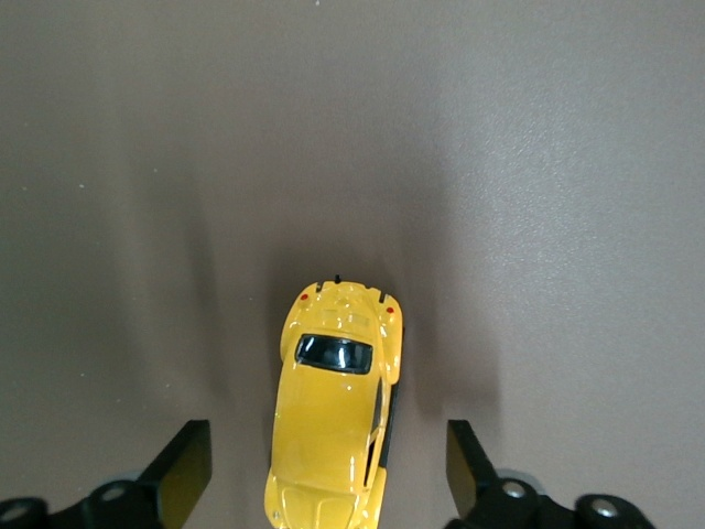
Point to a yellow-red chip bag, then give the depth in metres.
I can't tell, because I don't see any yellow-red chip bag.
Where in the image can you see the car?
(334, 413)
